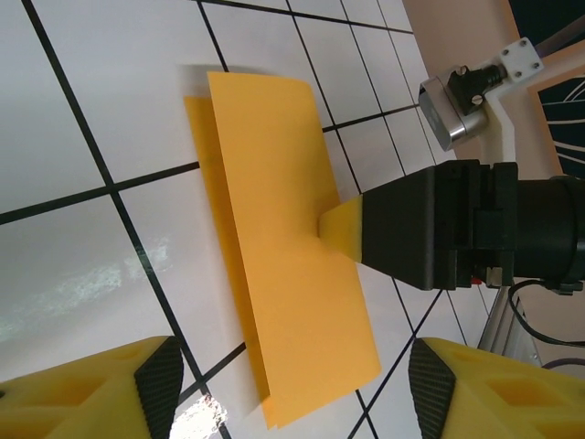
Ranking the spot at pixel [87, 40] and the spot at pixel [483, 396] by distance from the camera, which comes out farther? The spot at pixel [87, 40].
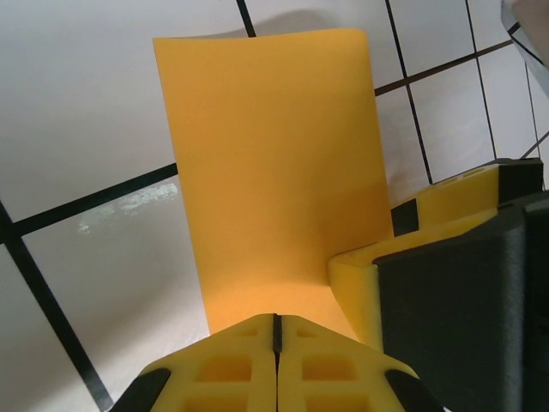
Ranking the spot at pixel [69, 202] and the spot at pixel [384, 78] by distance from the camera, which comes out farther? The spot at pixel [384, 78].
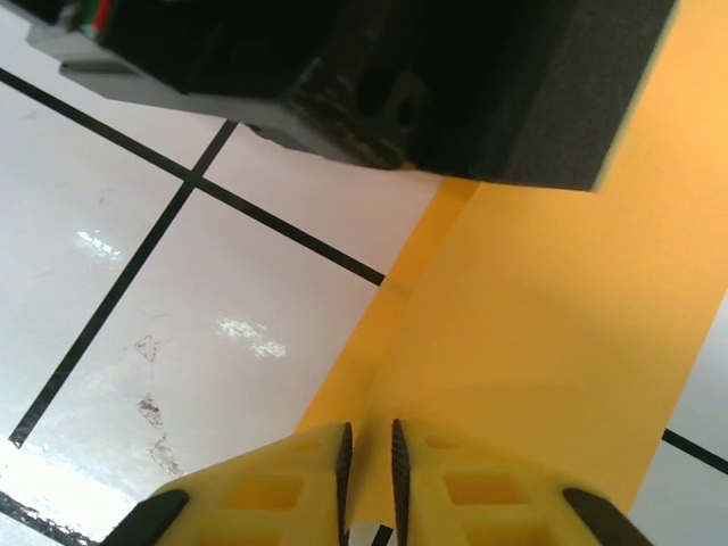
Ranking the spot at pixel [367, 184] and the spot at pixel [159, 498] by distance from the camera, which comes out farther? The spot at pixel [367, 184].
